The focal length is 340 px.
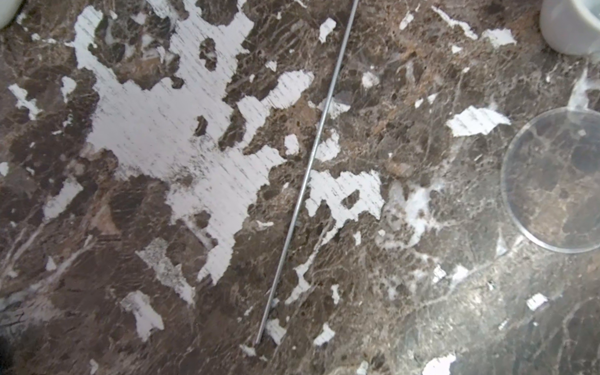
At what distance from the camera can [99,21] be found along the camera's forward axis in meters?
0.190

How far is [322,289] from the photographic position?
16.2 centimetres

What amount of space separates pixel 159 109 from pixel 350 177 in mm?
99

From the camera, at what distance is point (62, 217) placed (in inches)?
7.54

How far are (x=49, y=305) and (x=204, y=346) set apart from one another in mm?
82

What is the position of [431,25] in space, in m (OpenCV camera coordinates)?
(0.062, -0.071, 0.155)

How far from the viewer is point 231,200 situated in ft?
0.568

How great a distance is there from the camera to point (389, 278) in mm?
155

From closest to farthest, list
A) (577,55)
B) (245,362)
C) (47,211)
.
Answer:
(577,55), (245,362), (47,211)

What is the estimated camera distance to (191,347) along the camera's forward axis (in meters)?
0.175

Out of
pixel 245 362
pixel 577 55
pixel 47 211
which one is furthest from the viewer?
pixel 47 211

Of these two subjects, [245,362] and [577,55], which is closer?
[577,55]

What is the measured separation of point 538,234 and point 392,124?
8.3 centimetres

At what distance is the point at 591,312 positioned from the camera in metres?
0.135

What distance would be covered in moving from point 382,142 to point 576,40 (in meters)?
0.086

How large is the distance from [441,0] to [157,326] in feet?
0.661

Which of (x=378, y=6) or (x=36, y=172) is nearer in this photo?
(x=378, y=6)

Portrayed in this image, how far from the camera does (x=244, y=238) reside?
0.561 ft

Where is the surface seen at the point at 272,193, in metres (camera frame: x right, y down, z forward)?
(-0.012, 0.003, 0.169)

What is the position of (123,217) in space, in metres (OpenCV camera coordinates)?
(-0.085, 0.014, 0.185)

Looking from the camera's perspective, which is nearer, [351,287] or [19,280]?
[351,287]

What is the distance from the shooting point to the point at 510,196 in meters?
0.145

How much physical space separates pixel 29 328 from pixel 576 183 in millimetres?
276
